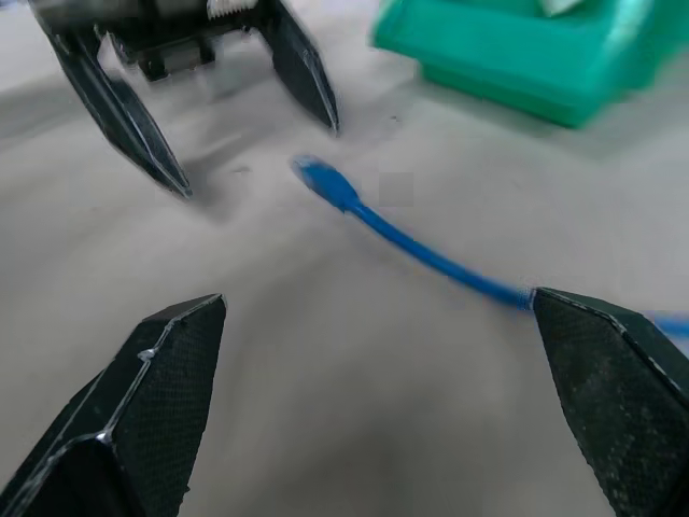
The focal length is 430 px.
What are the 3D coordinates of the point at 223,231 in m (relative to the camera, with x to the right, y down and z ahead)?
(-0.044, -0.010, 0.164)

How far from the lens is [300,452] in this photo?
0.313 ft

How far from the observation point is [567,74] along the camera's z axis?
149mm

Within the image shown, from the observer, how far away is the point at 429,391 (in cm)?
10.7

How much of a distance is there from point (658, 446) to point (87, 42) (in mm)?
198

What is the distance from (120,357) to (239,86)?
202 millimetres

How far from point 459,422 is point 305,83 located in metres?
0.159

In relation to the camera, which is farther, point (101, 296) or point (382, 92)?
point (382, 92)

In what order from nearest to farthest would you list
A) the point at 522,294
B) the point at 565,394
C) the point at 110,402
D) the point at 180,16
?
the point at 110,402
the point at 565,394
the point at 522,294
the point at 180,16

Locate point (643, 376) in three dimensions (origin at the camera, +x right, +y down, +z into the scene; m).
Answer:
(0.046, 0.018, 0.064)

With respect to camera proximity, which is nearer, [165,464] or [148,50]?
[165,464]

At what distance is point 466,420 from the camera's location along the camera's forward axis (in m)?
0.100

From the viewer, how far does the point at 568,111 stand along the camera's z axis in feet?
0.541

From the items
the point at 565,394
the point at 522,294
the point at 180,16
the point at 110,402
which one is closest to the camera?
the point at 110,402

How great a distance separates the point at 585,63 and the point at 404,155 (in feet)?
0.232

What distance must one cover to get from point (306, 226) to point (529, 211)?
0.258 feet

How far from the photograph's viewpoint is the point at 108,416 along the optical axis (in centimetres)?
5.9

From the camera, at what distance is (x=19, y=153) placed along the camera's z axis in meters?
0.230

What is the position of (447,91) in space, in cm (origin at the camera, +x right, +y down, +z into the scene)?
(5.3, -8.2, 20.8)

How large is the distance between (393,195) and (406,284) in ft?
0.143

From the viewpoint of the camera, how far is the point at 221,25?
182 millimetres

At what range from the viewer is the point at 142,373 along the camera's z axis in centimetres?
6.5

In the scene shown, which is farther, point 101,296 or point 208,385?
point 101,296
